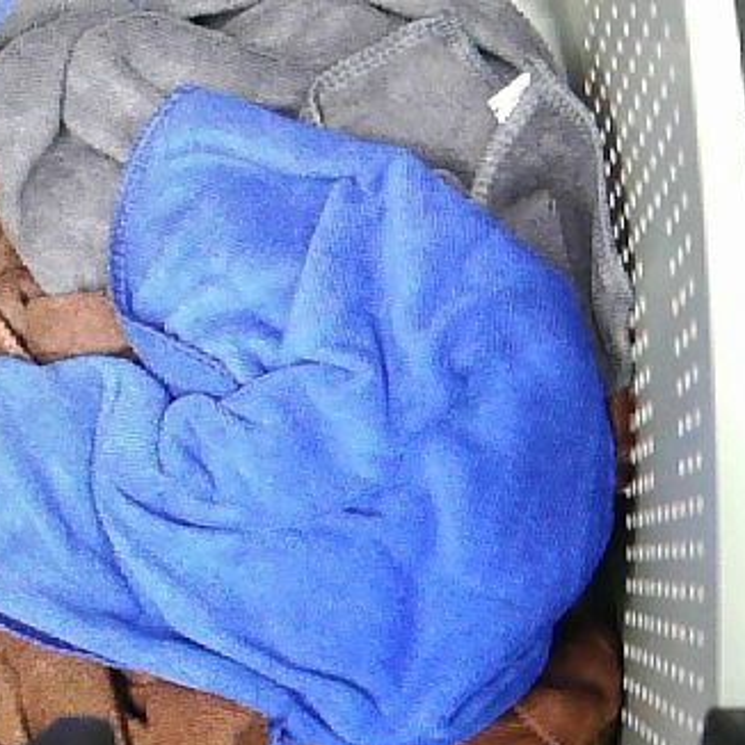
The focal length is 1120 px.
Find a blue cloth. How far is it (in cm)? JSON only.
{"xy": [327, 515], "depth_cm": 33.9}
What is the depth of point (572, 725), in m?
0.349
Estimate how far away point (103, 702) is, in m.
0.343
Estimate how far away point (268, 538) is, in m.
0.339
